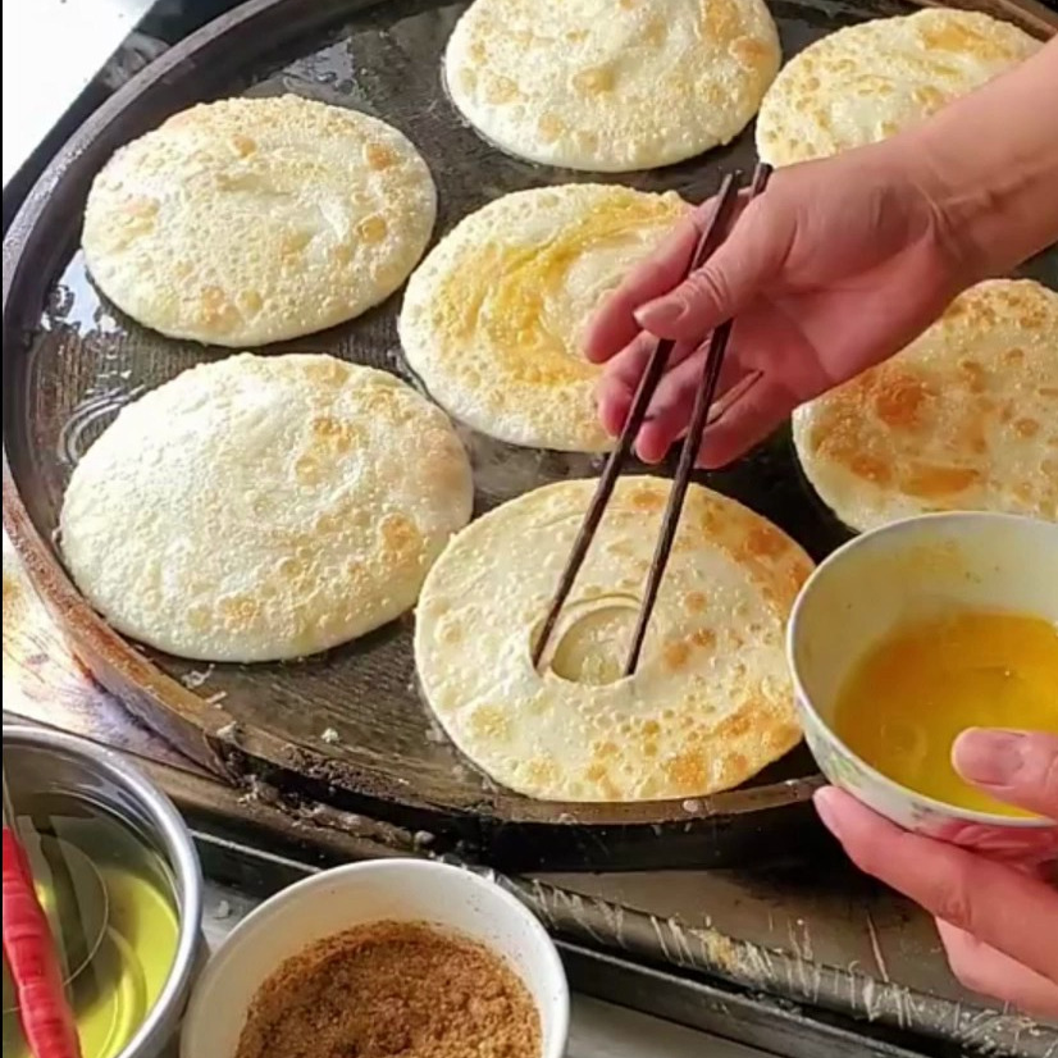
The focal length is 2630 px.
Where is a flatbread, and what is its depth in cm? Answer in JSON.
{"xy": [264, 509], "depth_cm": 89.8}
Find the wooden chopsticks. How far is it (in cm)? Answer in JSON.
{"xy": [632, 434], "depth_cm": 84.1}
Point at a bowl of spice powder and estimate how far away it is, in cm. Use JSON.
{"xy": [375, 1034], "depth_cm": 79.9}
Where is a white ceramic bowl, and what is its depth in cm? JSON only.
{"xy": [1007, 585], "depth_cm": 77.3}
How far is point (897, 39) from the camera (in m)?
1.018
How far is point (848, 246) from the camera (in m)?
0.847
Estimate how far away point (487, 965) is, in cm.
80.7
